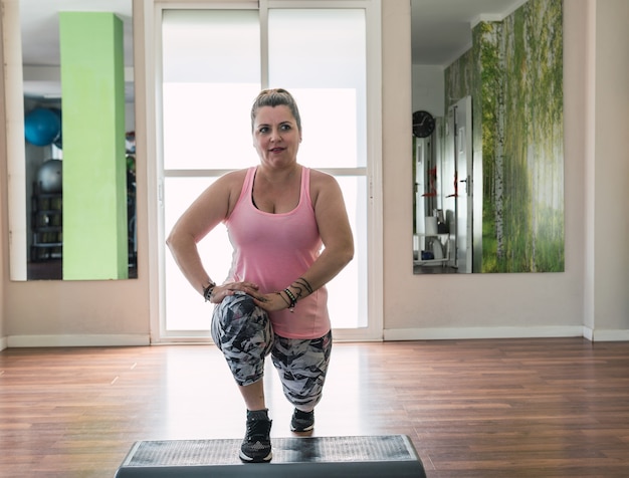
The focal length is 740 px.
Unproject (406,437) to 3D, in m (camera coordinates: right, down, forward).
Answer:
(0.29, 0.63, 2.36)

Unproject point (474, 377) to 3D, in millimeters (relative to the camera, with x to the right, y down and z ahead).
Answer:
(763, 658, 3531)

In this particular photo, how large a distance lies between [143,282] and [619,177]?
9.54ft

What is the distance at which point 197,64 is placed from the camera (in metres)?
4.47

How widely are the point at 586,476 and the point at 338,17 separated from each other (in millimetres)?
3128

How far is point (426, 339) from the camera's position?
177 inches

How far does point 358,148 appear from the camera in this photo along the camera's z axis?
4516mm

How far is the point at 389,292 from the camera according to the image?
14.8 feet

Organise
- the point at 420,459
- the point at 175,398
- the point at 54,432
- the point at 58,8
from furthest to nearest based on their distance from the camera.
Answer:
the point at 58,8
the point at 175,398
the point at 54,432
the point at 420,459

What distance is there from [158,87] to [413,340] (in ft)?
7.07

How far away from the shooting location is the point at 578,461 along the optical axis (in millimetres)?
2355

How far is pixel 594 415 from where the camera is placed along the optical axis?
286 cm

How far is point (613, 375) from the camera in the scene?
139 inches

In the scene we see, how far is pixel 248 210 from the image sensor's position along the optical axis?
237 centimetres

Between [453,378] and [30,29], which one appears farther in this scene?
[30,29]

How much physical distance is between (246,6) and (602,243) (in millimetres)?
2552

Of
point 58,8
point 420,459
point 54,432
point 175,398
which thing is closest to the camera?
point 420,459

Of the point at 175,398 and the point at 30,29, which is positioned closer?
the point at 175,398

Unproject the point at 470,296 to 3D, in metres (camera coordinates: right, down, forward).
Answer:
(0.95, 0.35, 4.52)

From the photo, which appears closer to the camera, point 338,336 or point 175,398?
point 175,398

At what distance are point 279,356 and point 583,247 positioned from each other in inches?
108

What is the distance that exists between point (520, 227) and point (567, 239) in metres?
0.32

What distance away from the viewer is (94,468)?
2.35 meters
